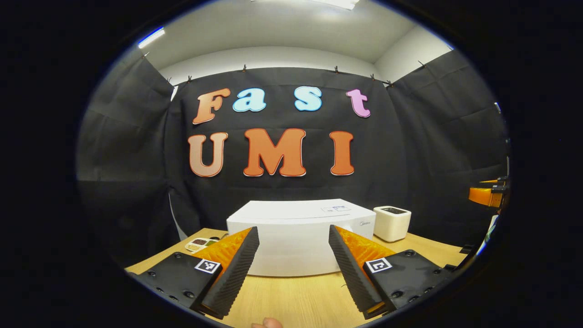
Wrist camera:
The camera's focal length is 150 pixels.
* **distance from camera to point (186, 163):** 85 cm
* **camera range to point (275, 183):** 84 cm
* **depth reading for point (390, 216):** 49 cm
